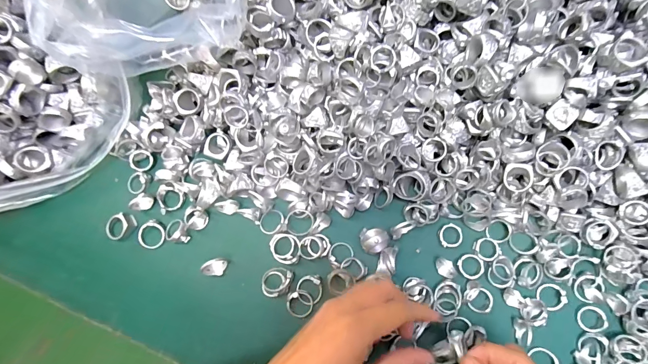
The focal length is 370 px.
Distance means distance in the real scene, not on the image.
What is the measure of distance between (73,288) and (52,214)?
7.1 centimetres

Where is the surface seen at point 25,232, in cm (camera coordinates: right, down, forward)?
(-26.7, 4.5, 34.5)

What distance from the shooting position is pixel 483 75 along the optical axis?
0.29 metres

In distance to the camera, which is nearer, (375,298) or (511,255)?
(375,298)

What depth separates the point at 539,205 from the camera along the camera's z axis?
31.3 cm

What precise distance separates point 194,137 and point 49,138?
5.84 inches

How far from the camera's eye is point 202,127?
0.35 meters

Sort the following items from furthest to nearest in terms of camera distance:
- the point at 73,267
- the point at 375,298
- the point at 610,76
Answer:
the point at 73,267, the point at 610,76, the point at 375,298

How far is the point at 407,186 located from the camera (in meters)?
0.34

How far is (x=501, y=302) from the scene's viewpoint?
30.8 centimetres

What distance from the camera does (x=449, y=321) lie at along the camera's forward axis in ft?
1.01

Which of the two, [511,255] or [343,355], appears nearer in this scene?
[343,355]

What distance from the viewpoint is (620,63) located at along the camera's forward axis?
0.28 m

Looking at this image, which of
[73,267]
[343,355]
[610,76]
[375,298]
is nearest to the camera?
[343,355]

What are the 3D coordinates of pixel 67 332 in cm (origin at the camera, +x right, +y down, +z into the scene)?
(-68.2, 40.0, 102.6)

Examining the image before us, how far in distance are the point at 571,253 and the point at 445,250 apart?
0.11 meters

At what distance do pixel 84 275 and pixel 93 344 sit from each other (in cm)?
91.6

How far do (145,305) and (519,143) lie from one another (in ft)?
1.18

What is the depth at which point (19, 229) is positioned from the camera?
34.4 centimetres

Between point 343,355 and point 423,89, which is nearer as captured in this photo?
point 343,355

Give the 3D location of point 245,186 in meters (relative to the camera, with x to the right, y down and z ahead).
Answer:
(-0.071, 0.004, 0.339)

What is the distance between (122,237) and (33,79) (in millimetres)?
165

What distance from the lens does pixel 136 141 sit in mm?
373
